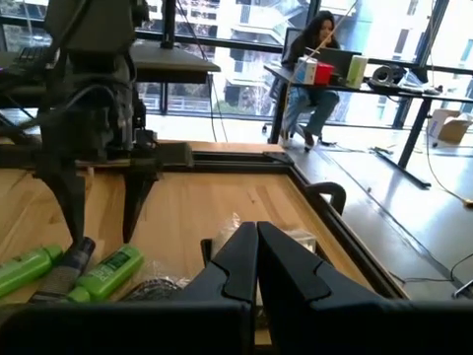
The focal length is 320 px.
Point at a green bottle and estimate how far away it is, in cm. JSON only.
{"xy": [8, 276], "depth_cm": 35.2}
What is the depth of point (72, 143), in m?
0.26
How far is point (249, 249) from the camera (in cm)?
8.1
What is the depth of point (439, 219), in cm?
231.4
